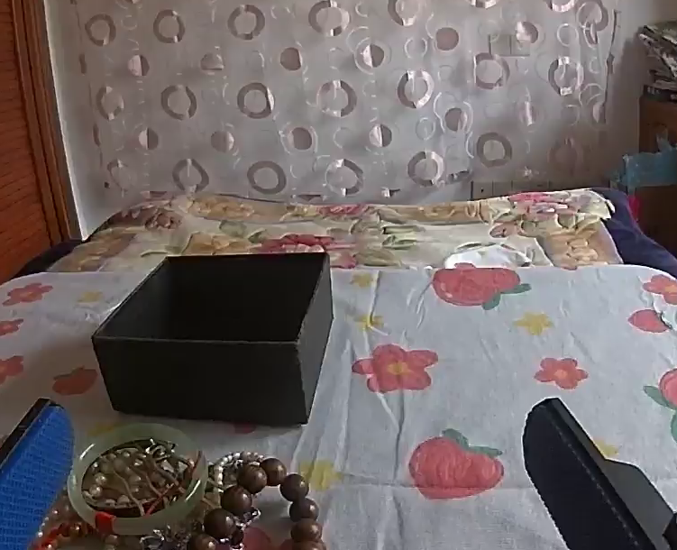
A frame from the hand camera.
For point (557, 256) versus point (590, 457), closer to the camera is point (590, 457).
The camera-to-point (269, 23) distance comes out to 2.01 m.
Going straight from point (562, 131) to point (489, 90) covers 0.34 m.
